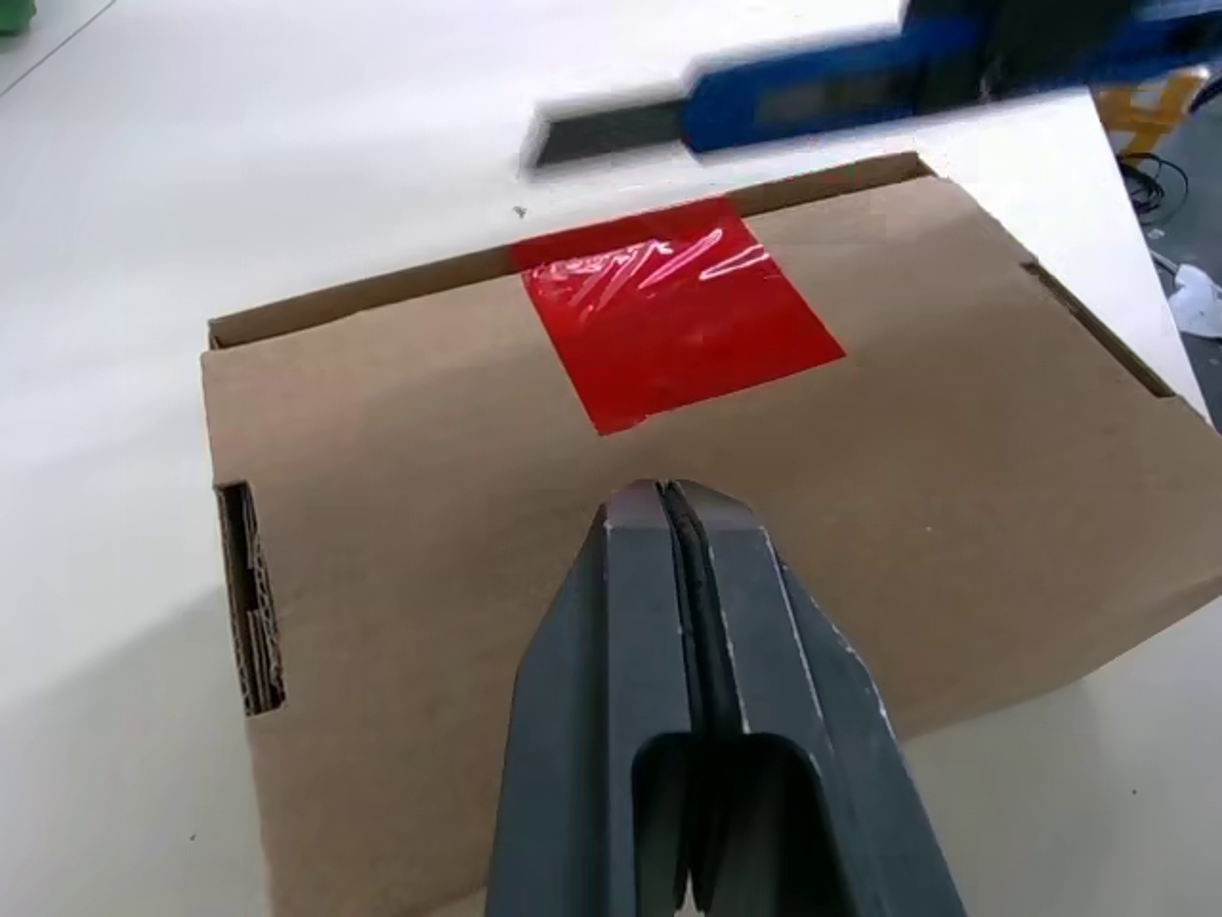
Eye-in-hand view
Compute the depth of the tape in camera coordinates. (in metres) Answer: 0.138 meters
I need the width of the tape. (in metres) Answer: 0.047 meters
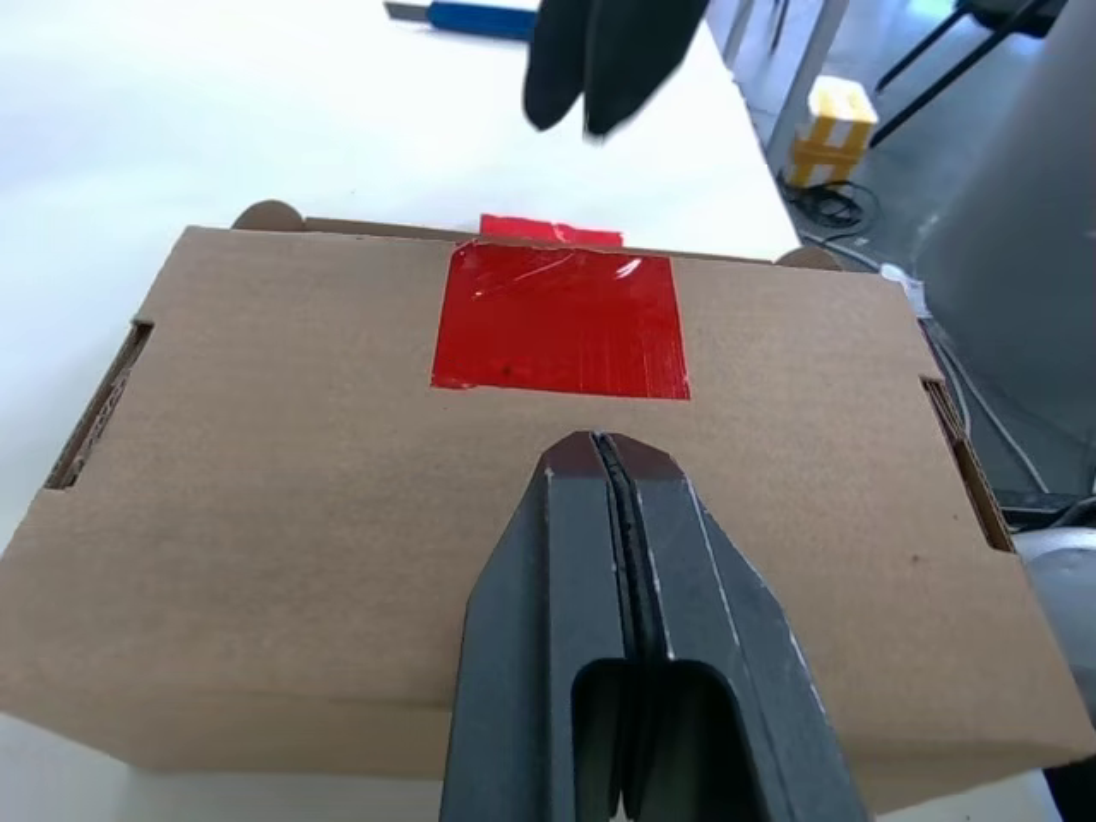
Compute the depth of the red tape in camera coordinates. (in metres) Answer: 0.128 meters
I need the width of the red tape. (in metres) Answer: 0.045 meters
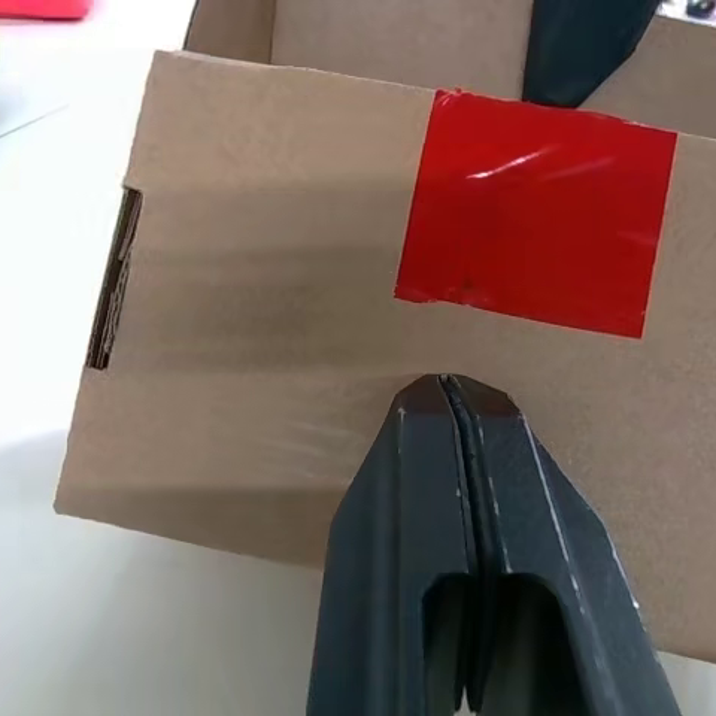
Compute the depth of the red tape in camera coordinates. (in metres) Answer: 0.099 meters
